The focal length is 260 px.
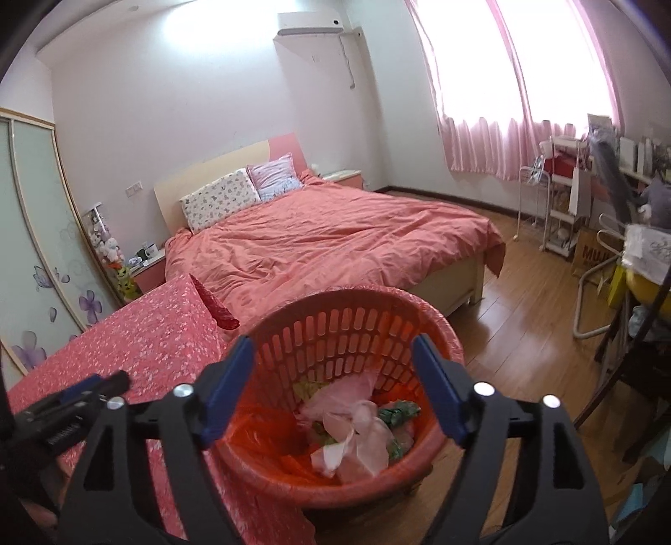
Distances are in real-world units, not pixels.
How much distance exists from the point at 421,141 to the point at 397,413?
9.237 ft

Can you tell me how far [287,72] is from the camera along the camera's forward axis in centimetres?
210.5

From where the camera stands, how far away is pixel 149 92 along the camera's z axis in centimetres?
149.8

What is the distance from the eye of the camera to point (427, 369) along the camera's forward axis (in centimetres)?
9.9

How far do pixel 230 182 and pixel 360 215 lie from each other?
1.408 meters

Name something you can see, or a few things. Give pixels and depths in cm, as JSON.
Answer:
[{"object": "red slatted basket", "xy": [357, 336], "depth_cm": 39.4}, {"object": "table", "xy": [139, 336], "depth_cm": 36.2}, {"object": "wooden floor", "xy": [524, 336], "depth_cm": 95.1}, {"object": "bed", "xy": [336, 239], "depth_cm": 115.0}]

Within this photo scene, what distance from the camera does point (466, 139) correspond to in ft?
6.375

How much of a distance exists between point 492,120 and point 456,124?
15.23 inches

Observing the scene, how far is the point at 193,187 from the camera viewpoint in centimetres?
203.7

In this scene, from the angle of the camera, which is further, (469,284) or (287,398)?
(469,284)

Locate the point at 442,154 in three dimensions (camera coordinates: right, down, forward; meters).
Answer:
(1.119, -1.235, 2.296)

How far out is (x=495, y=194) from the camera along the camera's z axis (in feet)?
6.505

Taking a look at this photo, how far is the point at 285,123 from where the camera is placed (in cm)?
233.3

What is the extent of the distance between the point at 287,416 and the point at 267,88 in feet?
9.245

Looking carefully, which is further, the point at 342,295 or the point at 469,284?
the point at 469,284

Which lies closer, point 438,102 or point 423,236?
point 423,236

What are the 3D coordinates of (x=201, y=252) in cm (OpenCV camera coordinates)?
(-85.6, -14.1, 151.0)

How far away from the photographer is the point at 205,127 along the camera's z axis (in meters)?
1.956
